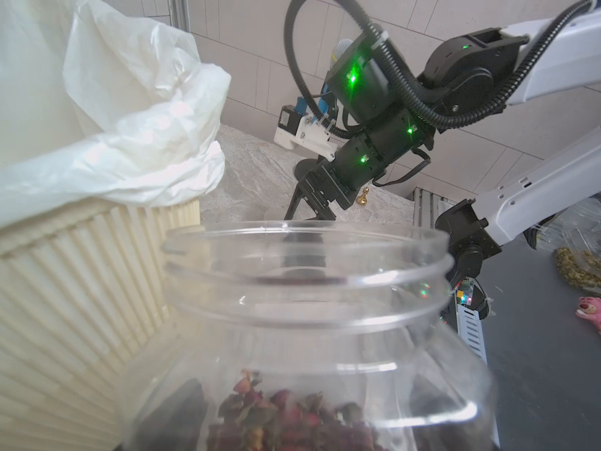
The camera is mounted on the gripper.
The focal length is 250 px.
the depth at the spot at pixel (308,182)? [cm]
34.0 cm

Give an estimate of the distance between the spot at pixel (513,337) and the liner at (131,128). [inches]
22.7 in

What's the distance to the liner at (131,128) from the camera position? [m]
0.082 m

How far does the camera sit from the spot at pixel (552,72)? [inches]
9.4 in

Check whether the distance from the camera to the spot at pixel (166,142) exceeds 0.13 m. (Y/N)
N

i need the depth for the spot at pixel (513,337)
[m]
0.417 m

